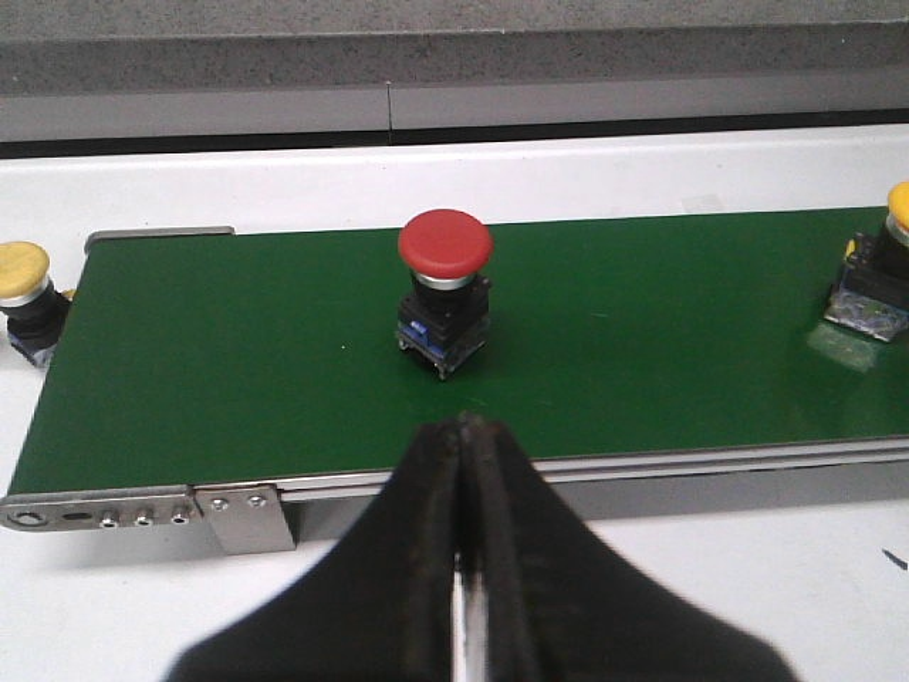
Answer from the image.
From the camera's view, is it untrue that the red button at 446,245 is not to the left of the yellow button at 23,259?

no

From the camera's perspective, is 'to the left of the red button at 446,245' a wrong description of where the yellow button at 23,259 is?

no

